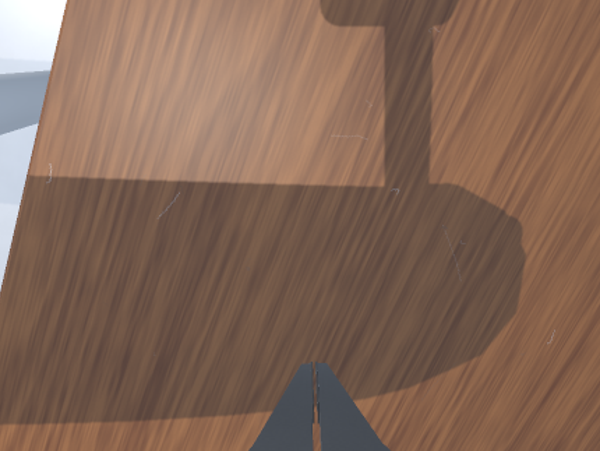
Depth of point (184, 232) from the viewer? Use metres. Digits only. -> 0.263
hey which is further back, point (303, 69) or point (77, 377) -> point (77, 377)
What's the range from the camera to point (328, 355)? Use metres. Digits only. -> 0.295
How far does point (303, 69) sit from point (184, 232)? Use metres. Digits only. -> 0.104
